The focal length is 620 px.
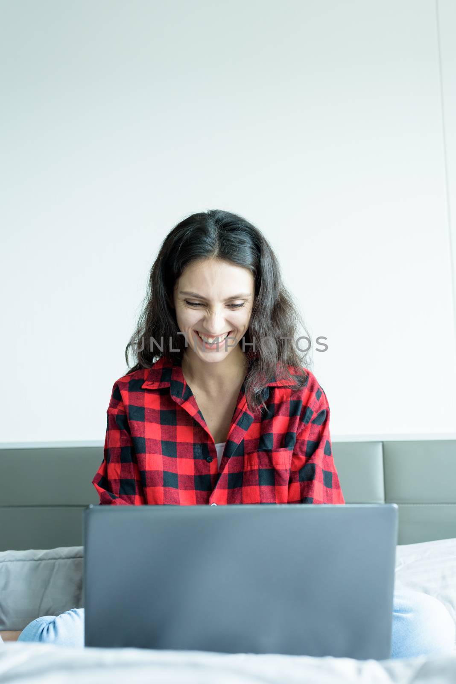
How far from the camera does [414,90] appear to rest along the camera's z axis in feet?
7.27

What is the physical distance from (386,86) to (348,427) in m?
1.22

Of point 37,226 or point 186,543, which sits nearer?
point 186,543

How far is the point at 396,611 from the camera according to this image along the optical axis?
3.64ft

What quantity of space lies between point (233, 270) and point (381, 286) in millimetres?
838

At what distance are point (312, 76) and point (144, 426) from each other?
1440 millimetres

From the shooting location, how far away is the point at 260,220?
7.24ft

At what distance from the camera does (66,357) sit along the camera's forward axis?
2.19 meters

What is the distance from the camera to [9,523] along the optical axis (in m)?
2.10

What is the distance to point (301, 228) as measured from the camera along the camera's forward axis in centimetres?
220

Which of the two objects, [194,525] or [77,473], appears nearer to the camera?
[194,525]

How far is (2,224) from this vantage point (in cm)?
225

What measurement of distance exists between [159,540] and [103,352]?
1.54m

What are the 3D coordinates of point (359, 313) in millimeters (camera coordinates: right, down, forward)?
(459, -97, 2162)

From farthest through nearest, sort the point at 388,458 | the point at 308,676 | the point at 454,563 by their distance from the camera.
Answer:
the point at 388,458, the point at 454,563, the point at 308,676

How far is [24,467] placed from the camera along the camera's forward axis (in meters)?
2.10

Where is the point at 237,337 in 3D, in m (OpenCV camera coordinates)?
(0.02, -0.01, 1.56)

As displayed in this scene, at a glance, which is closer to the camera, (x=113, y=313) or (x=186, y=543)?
(x=186, y=543)

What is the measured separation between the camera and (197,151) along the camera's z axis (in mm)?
2238

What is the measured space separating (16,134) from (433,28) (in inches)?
61.2

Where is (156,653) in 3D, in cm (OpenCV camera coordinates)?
(-8, 34, 68)

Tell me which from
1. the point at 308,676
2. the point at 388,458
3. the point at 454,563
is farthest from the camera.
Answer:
the point at 388,458

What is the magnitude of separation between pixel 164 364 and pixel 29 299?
31.2 inches
